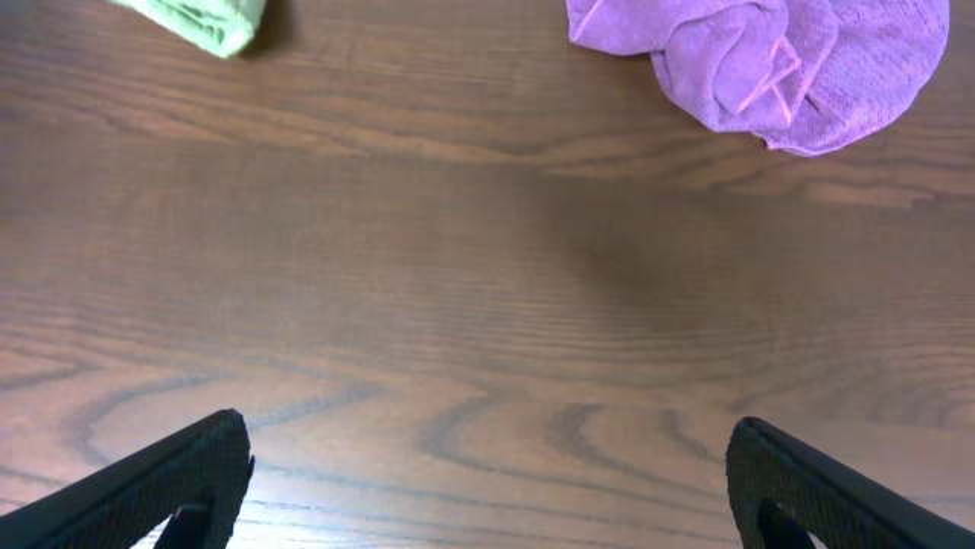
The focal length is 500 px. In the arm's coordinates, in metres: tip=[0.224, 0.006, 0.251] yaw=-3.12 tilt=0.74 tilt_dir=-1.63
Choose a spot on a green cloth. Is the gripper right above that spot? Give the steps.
Green cloth: pixel (215, 23)
Where the gripper would land: (455, 437)
Gap right in the picture: about -0.192 m
Gap up in the picture: about 0.301 m
Picture right, in the arm's axes = (cos(yaw), sin(yaw)) = (cos(-3.12), sin(-3.12)) = (-1.000, -0.022)
Picture up, in the arm's axes = (-sin(yaw), cos(yaw)) = (0.022, -1.000)
Move = gap right * picture right + gap up * picture up = -0.192 * (-1.000, -0.022) + 0.301 * (0.022, -1.000) = (0.199, -0.297) m
Target = tip + move = (0.224, 0.006) + (0.199, -0.297) = (0.423, -0.291) m
Length of the move = sqrt(0.199^2 + (-0.297)^2) = 0.358 m
Lined up (within 0.02 m)? 0.358 >= 0.02, so no
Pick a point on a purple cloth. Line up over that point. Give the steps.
Purple cloth: pixel (797, 70)
Where the gripper would land: (455, 437)
Gap right in the picture: about 0.272 m
Gap up in the picture: about 0.285 m
Picture right, in the arm's axes = (cos(yaw), sin(yaw)) = (cos(-3.12), sin(-3.12)) = (-1.000, -0.022)
Picture up, in the arm's axes = (-sin(yaw), cos(yaw)) = (0.022, -1.000)
Move = gap right * picture right + gap up * picture up = 0.272 * (-1.000, -0.022) + 0.285 * (0.022, -1.000) = (-0.266, -0.291) m
Target = tip + move = (0.224, 0.006) + (-0.266, -0.291) = (-0.042, -0.285) m
Length of the move = sqrt((-0.266)^2 + (-0.291)^2) = 0.394 m
Already lined up (within 0.02 m)? 0.394 >= 0.02, so no
